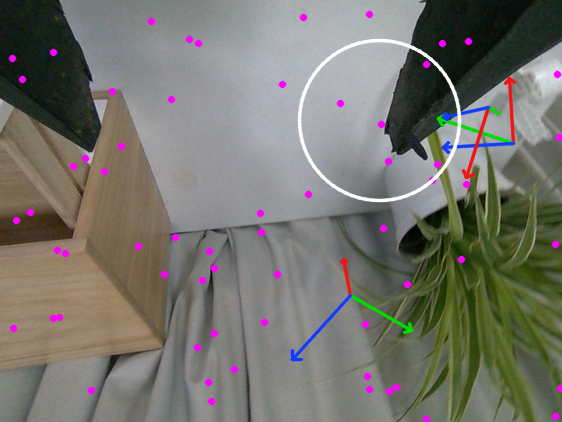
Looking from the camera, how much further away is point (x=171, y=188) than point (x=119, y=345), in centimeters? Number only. 9.2
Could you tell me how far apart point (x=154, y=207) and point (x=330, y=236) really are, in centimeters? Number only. 30.1
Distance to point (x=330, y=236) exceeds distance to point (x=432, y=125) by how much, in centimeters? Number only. 54.4
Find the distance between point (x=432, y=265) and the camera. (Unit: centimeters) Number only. 44.8
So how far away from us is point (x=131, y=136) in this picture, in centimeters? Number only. 41.7
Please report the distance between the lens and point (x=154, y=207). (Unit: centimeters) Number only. 49.9
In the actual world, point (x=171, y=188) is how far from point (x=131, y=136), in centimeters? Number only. 13.5
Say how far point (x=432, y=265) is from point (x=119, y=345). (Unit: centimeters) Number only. 41.5
